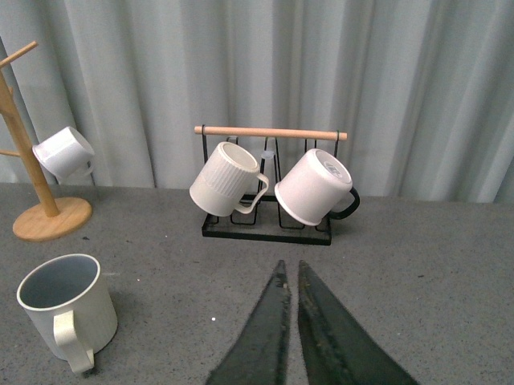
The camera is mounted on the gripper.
If the camera were focused on the cup, would switching to the wooden mug tree mean focusing nearer?
No
Sorting the wooden mug tree and the cup by pixel row counted from the top, largest first, which ends up first in the list: the cup or the wooden mug tree?
The cup
After exchanging the positions of the wooden mug tree and the cup, would the camera see the cup as the nearer of the two?
No
Scrolling through this picture from its lower end, which of the cup or the wooden mug tree do you come across first?
The cup
